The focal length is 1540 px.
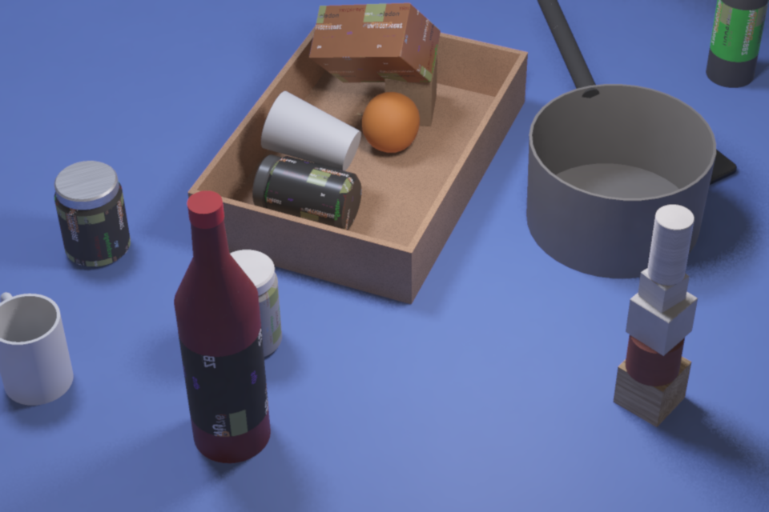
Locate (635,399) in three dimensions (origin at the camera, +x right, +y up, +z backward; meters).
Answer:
(0.246, -0.141, -1.512)

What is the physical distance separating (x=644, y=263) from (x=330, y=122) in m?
0.38

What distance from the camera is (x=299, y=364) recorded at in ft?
5.18

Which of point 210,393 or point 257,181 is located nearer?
point 210,393

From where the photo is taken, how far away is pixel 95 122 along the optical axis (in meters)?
1.88

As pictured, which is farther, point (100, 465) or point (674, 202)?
point (674, 202)

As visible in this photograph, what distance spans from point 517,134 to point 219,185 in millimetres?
374

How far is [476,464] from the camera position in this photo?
1.48 m

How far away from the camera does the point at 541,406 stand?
1.53 m

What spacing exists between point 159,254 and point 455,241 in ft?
1.08

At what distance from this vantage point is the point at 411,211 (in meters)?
1.75

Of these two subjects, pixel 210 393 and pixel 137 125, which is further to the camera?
pixel 137 125

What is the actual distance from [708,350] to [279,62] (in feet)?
2.26

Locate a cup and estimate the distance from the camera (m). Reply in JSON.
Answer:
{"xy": [309, 134], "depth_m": 1.695}

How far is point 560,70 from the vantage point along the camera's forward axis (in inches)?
76.56

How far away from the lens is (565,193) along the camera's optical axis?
161.4cm

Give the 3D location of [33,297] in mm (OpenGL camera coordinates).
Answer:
(-349, -41, -1532)

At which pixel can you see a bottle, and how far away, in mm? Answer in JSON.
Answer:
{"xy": [221, 342], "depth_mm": 1371}

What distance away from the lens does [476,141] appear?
5.655 feet
